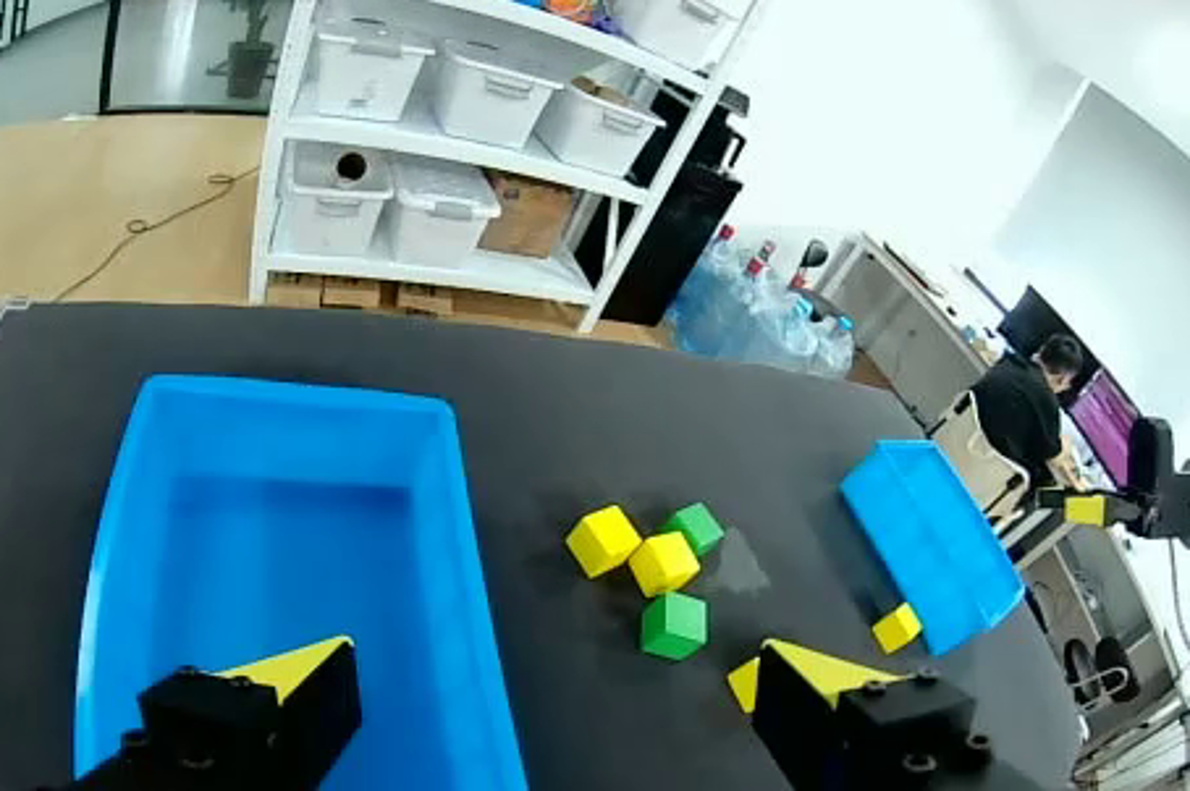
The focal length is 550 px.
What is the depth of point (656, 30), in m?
1.123
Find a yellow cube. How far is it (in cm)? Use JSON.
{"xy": [601, 540], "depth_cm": 33.3}
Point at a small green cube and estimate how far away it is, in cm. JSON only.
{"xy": [695, 519], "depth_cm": 37.7}
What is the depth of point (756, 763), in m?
0.288
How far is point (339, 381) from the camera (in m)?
0.363
